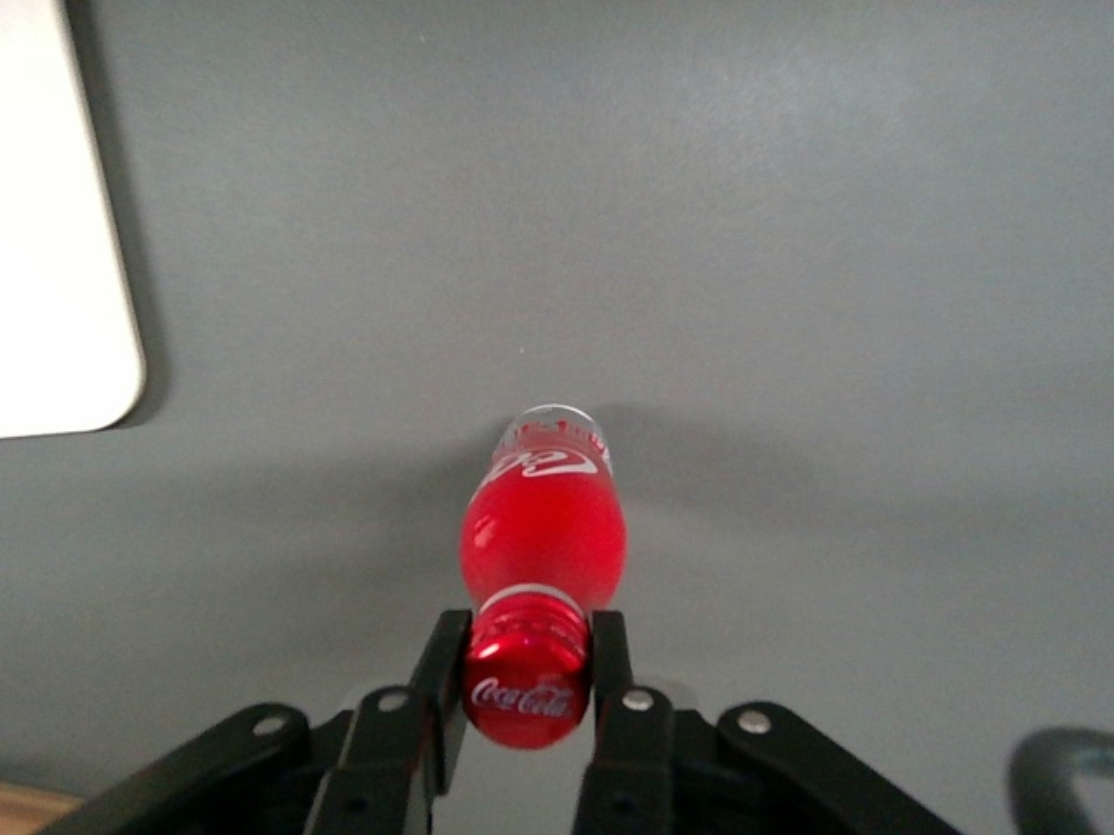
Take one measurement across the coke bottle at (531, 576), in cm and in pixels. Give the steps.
True size ≈ 4.3 cm
Opposite edges: (463, 576), (620, 576)
Size in the image = 620 - 463 = 157 px
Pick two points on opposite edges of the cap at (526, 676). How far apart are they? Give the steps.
True size ≈ 3.2 cm
Opposite edges: (526, 587), (526, 748)
Size in the image = 748 - 587 = 161 px
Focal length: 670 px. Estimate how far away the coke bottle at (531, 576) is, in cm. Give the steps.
Depth = focal length · true size / size in the image = 670 · 4.3 / 157 = 18.4 cm
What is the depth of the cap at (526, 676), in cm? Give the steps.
Depth = focal length · true size / size in the image = 670 · 3.2 / 161 = 13.3 cm
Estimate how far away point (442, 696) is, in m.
0.12
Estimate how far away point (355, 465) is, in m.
0.35
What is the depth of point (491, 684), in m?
0.13
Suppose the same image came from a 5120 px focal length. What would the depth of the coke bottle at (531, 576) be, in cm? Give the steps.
Depth = focal length · true size / size in the image = 5120 · 4.3 / 157 = 140.2 cm
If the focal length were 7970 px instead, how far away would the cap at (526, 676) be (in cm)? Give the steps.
Depth = focal length · true size / size in the image = 7970 · 3.2 / 161 = 158.4 cm
